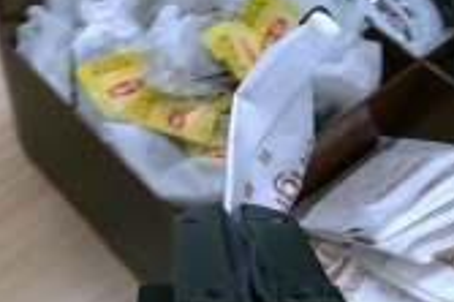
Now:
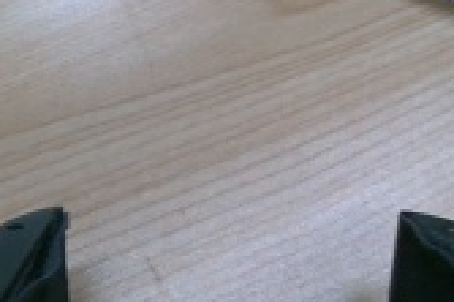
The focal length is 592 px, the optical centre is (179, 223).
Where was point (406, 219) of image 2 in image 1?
on the gripper
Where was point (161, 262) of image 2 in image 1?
out of view
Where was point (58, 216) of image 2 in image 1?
on the gripper
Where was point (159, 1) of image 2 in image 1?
out of view
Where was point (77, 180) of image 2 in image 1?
out of view
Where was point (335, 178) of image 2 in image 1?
out of view
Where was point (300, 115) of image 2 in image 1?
out of view
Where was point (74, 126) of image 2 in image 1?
out of view
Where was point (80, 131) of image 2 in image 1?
out of view
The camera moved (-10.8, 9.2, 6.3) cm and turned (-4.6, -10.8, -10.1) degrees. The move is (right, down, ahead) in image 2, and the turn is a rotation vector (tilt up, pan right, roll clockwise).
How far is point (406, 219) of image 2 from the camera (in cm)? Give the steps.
In image 1: it moves with the camera, so can't triangulate
Depth: about 8.9 cm
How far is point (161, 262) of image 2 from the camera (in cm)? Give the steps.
In image 1: out of view, so can't triangulate
Depth: about 11.5 cm
